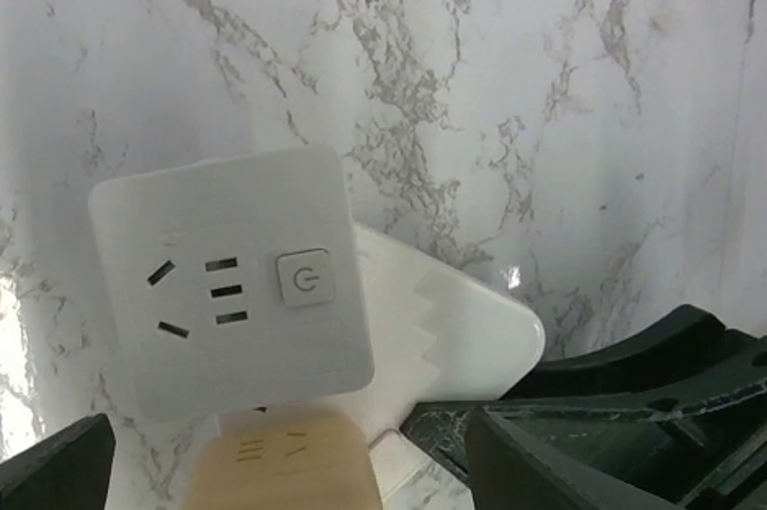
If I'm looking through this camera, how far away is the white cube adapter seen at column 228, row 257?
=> Roughly 6.1in
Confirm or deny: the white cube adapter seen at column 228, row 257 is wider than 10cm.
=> No
